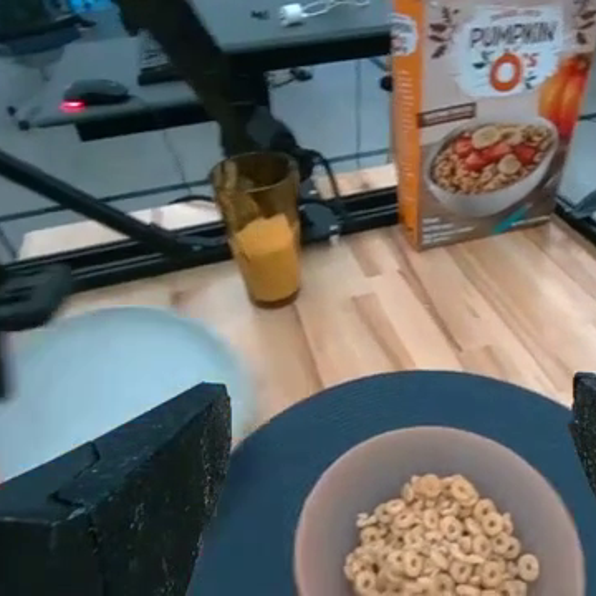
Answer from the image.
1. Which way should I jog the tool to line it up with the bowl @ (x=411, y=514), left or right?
From what I can see, right.
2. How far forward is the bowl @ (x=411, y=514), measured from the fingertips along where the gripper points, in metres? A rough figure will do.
About 0.21 m along the axis.
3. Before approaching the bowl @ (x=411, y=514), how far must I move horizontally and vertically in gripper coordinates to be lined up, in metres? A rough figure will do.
It's 0.03 m to the right and 0.22 m down.
